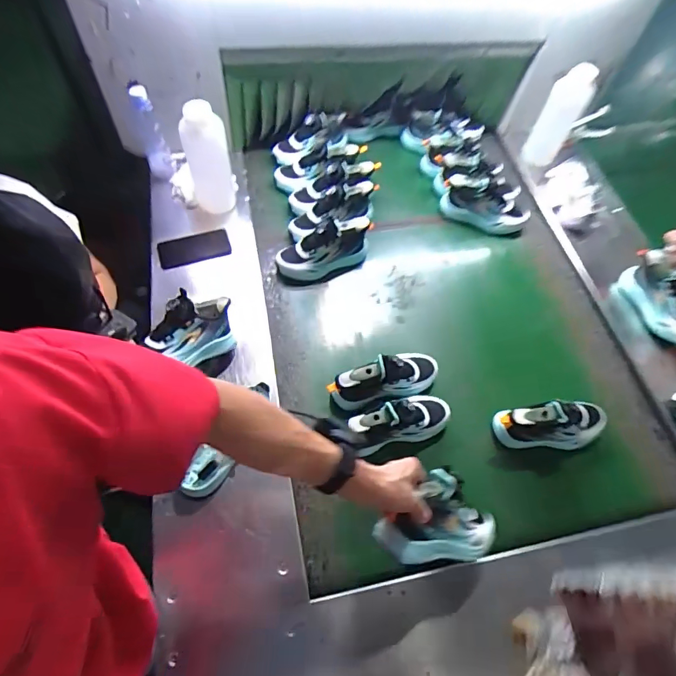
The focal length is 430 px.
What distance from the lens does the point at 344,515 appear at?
0.794m

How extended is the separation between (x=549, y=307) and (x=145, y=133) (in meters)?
1.070

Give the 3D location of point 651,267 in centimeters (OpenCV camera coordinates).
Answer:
(71.4, -16.1, 98.4)

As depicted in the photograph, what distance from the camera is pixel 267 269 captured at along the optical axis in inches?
41.38

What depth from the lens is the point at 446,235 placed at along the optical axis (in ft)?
3.789

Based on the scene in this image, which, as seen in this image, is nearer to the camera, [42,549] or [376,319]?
[42,549]

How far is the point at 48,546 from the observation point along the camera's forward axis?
0.221 m

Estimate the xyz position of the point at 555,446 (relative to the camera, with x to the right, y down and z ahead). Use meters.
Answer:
(0.434, 0.218, 0.865)

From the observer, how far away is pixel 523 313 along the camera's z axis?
3.472 feet

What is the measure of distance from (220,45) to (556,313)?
3.359ft

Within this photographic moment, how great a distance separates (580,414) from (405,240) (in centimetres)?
60.1

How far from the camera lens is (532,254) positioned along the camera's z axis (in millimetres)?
1126

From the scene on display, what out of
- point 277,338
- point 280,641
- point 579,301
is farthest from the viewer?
point 579,301

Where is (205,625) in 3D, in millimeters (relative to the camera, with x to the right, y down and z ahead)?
(-203, 440, 663)

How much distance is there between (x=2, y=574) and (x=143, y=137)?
1.099 meters

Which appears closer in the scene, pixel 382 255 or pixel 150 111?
pixel 150 111

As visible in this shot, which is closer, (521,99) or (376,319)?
(376,319)

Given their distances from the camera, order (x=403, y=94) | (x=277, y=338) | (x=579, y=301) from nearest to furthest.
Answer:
1. (x=277, y=338)
2. (x=579, y=301)
3. (x=403, y=94)

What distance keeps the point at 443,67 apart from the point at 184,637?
1327 millimetres

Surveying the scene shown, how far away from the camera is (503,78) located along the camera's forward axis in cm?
116.7

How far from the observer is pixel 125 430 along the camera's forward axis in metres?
0.269

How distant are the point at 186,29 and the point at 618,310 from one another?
1.196 metres

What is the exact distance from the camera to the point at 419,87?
1.169 metres
